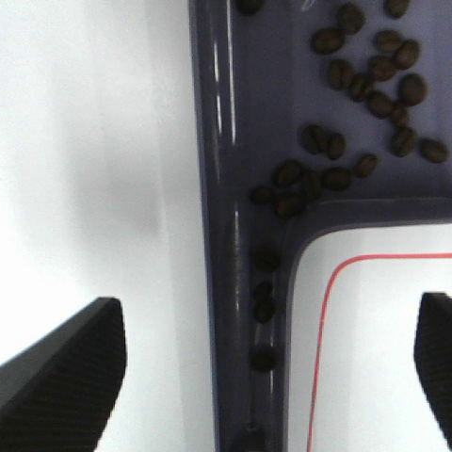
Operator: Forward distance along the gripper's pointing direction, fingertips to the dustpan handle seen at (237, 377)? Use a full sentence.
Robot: Looking down the gripper's axis, the fingertips are behind the dustpan handle seen at (237, 377) by 51 millimetres.
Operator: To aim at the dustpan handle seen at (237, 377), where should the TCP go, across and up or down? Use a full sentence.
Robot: To face the dustpan handle seen at (237, 377) head-on, the hand should translate 12 millimetres to the left and 60 millimetres down.
